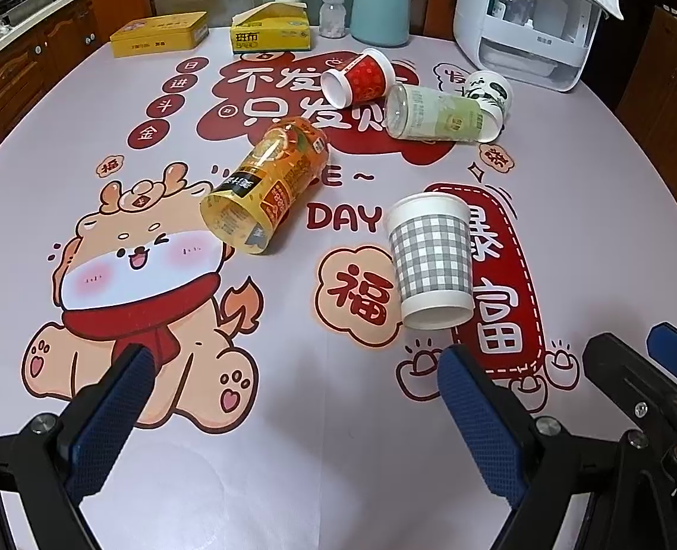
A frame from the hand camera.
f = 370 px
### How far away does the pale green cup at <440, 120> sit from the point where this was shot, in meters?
about 0.369 m

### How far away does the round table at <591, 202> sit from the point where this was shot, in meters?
about 0.393 m

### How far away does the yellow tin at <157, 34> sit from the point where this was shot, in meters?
about 0.500 m

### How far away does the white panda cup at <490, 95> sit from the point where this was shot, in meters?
about 0.390 m

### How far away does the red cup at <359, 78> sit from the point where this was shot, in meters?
about 0.397 m

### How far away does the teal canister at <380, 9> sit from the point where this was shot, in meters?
about 0.507 m

